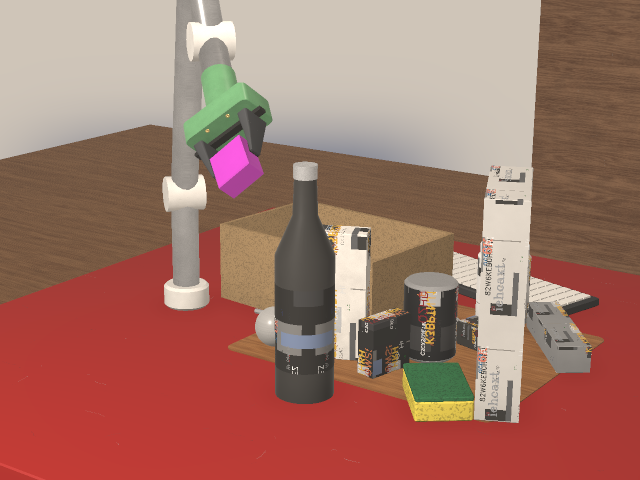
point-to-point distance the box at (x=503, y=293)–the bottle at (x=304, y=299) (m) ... 0.24
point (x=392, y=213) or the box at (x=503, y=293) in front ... box at (x=503, y=293)
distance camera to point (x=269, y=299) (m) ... 1.87
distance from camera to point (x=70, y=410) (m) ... 1.53
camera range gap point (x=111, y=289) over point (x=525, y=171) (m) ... 0.41
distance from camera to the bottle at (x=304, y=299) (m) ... 1.52
